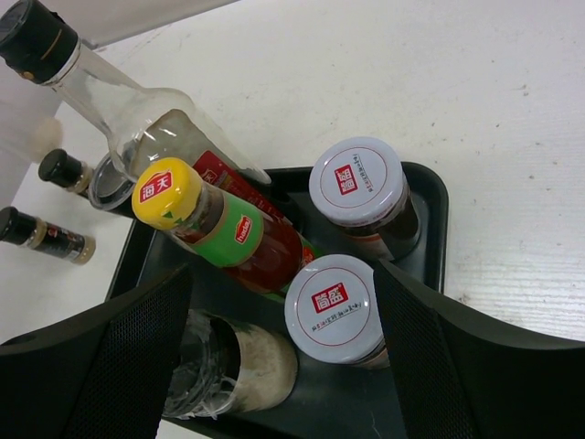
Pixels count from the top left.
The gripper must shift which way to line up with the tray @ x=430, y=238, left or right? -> right
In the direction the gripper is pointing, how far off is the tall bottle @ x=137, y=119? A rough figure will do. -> around 86 millimeters
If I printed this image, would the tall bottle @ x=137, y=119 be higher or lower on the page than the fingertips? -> higher
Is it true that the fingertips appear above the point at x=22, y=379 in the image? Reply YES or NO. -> YES
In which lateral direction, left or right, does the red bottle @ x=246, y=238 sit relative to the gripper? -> left
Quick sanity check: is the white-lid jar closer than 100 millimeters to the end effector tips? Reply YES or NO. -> YES
